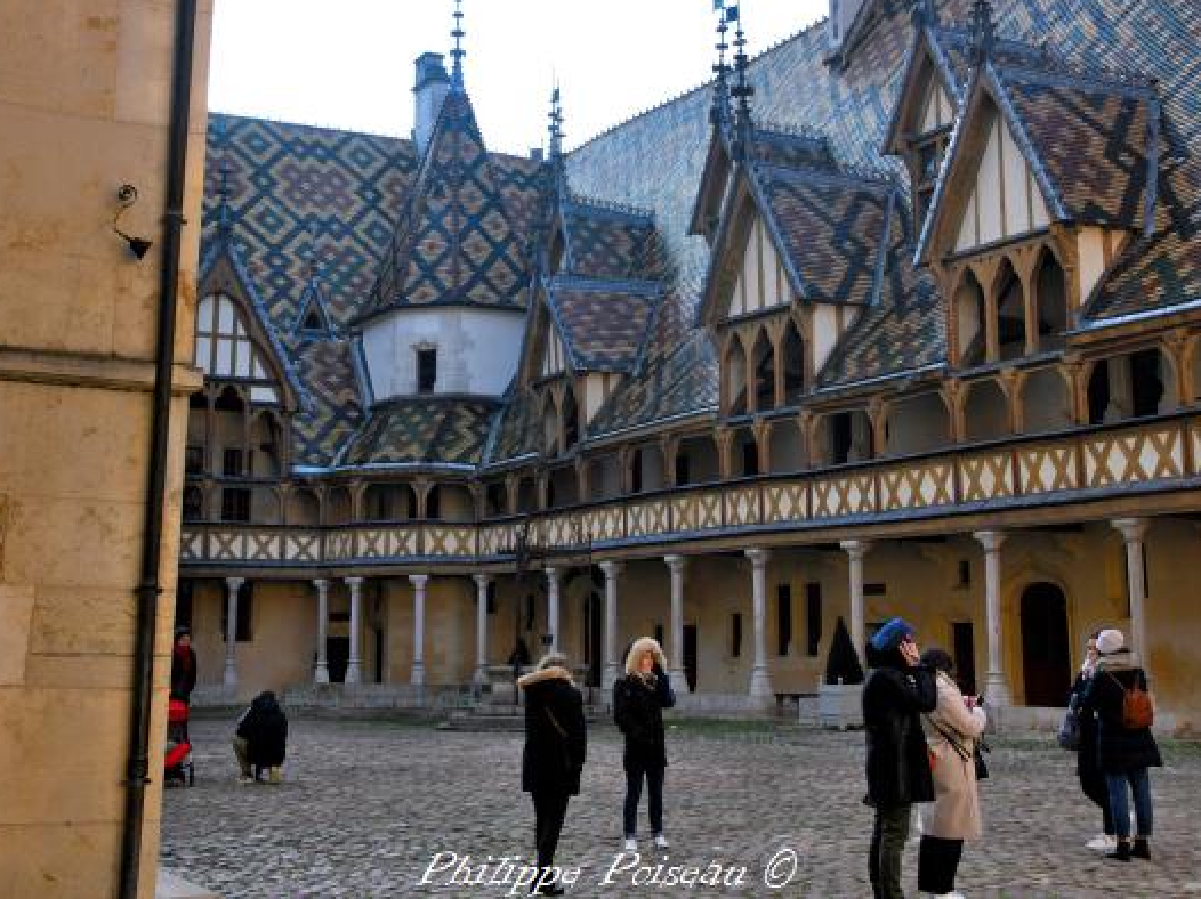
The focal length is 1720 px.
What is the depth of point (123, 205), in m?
8.38
